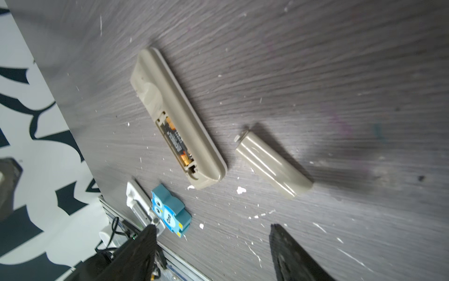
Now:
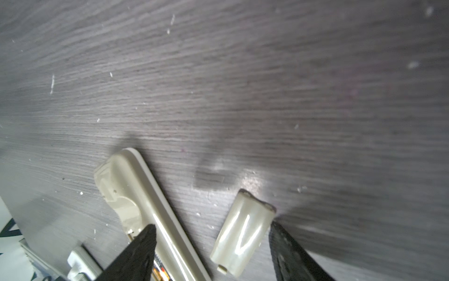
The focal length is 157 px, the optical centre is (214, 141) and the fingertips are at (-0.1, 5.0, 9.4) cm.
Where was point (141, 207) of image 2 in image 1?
[161, 90]
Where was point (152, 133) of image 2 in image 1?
[166, 26]
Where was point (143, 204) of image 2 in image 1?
[163, 88]
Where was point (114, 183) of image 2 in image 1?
[141, 71]
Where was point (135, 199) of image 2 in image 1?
[156, 83]
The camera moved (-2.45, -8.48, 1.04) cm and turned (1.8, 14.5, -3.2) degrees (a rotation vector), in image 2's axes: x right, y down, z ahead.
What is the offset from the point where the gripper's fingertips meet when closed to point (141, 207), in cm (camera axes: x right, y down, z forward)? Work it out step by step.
Same point in image 1: (161, 90)
Lens distortion: small
With the camera's turn undone = (161, 90) rotated by (-1.8, -14.5, 3.2) degrees = (116, 85)
Parallax in y = 85 − 207 = -122 px
Pixels from centre = 85 − 141 = -56 px
Depth = (focal length × move down − pixels from centre × move ahead) / parallax = (157 × (-8.48) − (-56) × 1.04) / (-122) = (-1331.36 − (-58.24)) / (-122) = -1273.12 / (-122) = 10.4 cm
Right of the camera ≈ -4.8 cm
Down from the camera ≈ 4.0 cm
Offset = (right, down, depth) − fingertips = (-4.8, 4.0, 10.4) − (-0.1, 5.0, 9.4) = (-4.7, -1.0, 1.0) cm
Between the fingers? maybe
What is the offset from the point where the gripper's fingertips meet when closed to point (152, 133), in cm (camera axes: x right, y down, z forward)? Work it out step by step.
Same point in image 1: (166, 26)
Lens distortion: small
With the camera's turn undone = (166, 26) rotated by (-1.8, -14.5, 3.2) degrees = (127, 17)
Parallax in y = 17 − 133 = -116 px
Pixels from centre = 17 − 141 = -124 px
Depth = (focal length × move down − pixels from centre × move ahead) / parallax = (157 × (-8.48) − (-124) × 1.04) / (-116) = (-1331.36 − (-128.96)) / (-116) = -1202.4 / (-116) = 10.4 cm
Right of the camera = (x − centre x) × depth / focal length = (152 − 214) × 10.4 / 157 = -4.1 cm
Down from the camera = (y − centre y) × depth / focal length = (133 − 141) × 10.4 / 157 = -0.5 cm
Offset = (right, down, depth) − fingertips = (-4.1, -0.5, 10.4) − (-0.1, 5.0, 9.4) = (-4.0, -5.5, 1.0) cm
Between the fingers? no
